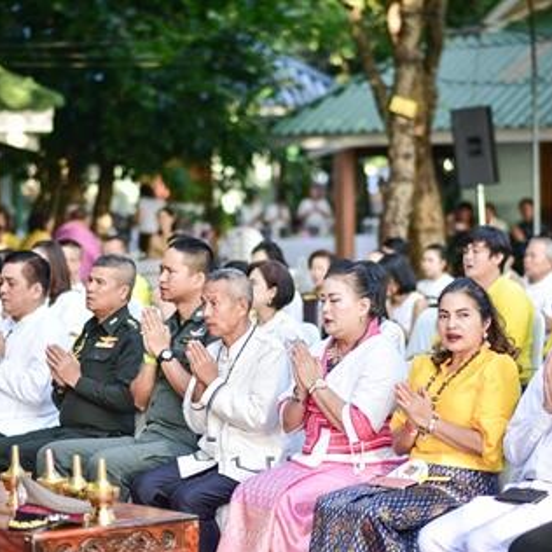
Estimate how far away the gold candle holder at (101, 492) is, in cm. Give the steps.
Edges: (102, 458), (102, 526)
True span ≈ 24.0 cm
Apparent span = 526 − 458 = 68 px
Focal length ≈ 1950 px
Distance from the camera = focal length × true span / apparent span = 1950 × 24.0 / 68 = 688.2 cm
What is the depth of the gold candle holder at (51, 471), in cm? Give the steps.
Edges: (42, 452), (61, 492)
True span ≈ 17.1 cm
Apparent span = √((61 − 42)² + (492 − 452)²) = 44 px
Distance from the camera = focal length × true span / apparent span = 1950 × 17.1 / 44 = 757.8 cm
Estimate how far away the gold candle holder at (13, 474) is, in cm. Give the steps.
Edges: (15, 444), (8, 508)
True span ≈ 24.8 cm
Apparent span = √((15 − 8)² + (508 − 444)²) = 64 px
Distance from the camera = focal length × true span / apparent span = 1950 × 24.8 / 64 = 755.6 cm
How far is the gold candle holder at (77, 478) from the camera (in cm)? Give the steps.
Edges: (80, 456), (69, 495)
True span ≈ 15.1 cm
Apparent span = √((80 − 69)² + (495 − 456)²) = 41 px
Distance from the camera = focal length × true span / apparent span = 1950 × 15.1 / 41 = 718.2 cm
